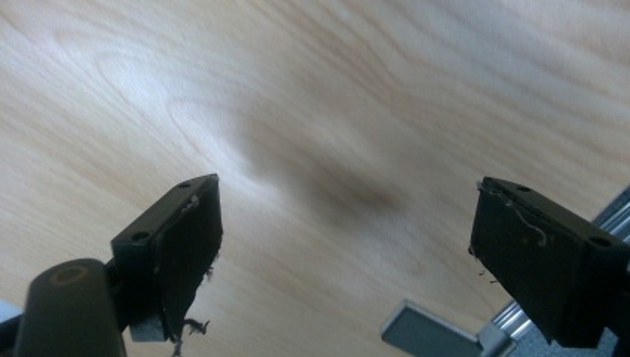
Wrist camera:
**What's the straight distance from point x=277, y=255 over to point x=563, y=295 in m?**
~0.102 meters

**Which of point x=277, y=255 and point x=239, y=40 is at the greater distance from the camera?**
point x=277, y=255

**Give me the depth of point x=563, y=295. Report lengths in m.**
~0.065 meters

